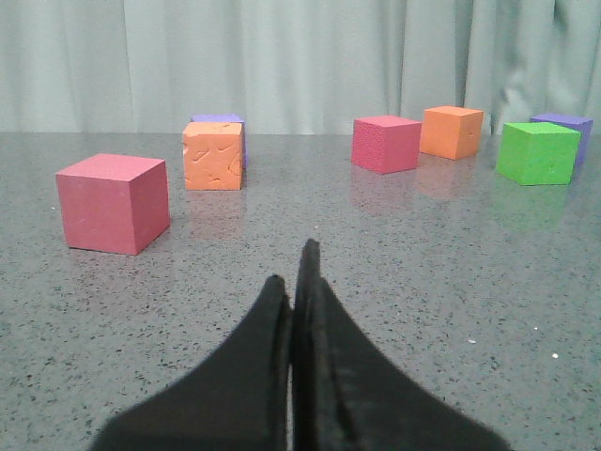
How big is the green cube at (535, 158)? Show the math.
Real size ≈ 7.7 cm
Edges: (531, 184), (543, 123)
Apparent size = √((543 − 531)² + (184 − 123)²) = 62 px
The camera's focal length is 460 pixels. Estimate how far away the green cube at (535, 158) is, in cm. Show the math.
Distance from the camera = focal length × real size ÷ apparent size = 460 × 7.7 ÷ 62 = 57.1 cm
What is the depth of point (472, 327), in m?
0.28
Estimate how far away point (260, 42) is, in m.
0.72
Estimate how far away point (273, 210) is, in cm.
45.1
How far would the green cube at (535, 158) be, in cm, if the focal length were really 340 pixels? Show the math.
Distance from the camera = focal length × real size ÷ apparent size = 340 × 7.7 ÷ 62 = 42.2 cm
